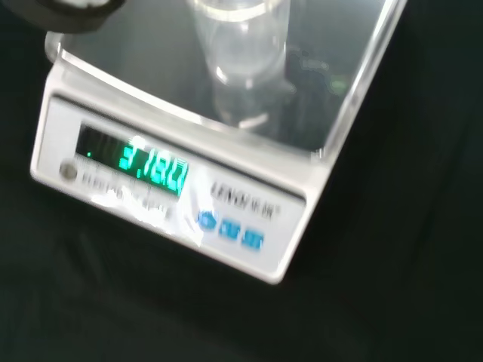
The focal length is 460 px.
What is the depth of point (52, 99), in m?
0.301
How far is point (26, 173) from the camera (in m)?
0.339
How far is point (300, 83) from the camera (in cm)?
28.2
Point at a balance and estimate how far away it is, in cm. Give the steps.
Position in the image: (197, 117)
Opposite edges: (35, 141), (343, 141)
Span in pixels = 343 - 35 = 308 px
Physical span ≈ 20.4 cm
Depth = focal length * physical span / span in pixels = 460 * 20.4 / 308 = 30.5 cm
